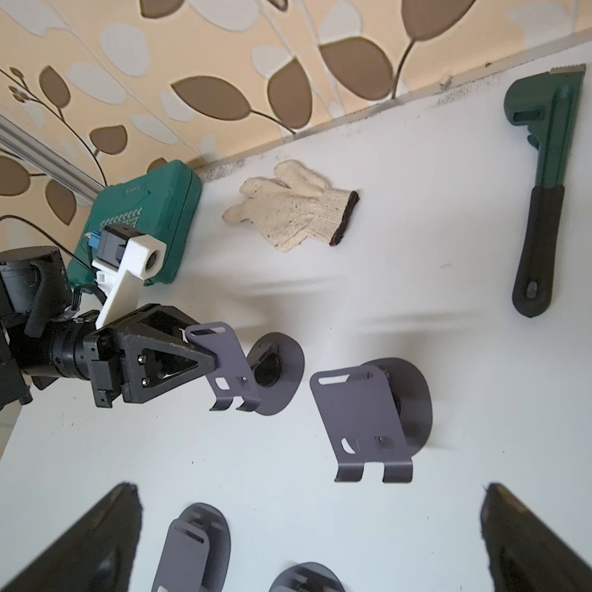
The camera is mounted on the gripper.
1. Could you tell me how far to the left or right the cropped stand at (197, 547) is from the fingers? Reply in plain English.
10.8 cm to the left, more or less.
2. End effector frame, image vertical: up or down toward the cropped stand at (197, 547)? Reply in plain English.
Down from the camera's view.
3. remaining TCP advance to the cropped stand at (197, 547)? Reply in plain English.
Roughly 14.3 cm.
